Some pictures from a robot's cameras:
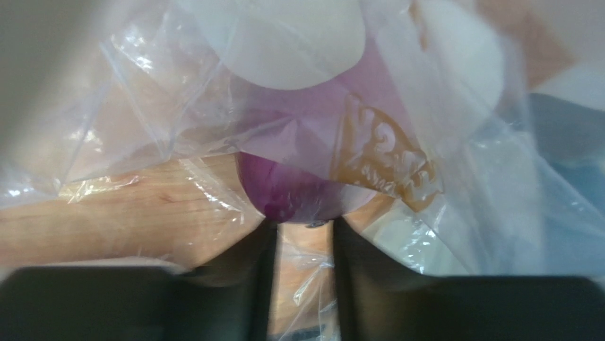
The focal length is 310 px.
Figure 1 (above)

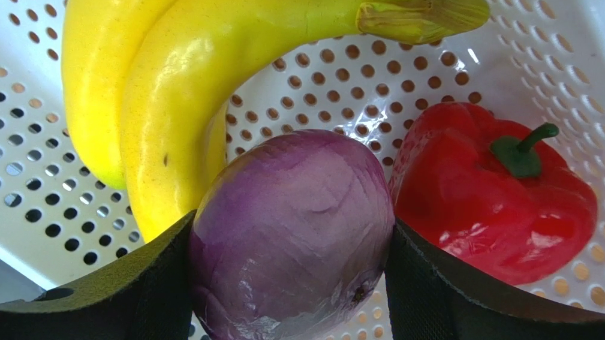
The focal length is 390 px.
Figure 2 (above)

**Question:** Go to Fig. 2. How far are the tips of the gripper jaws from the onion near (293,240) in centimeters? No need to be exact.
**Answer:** 4 centimetres

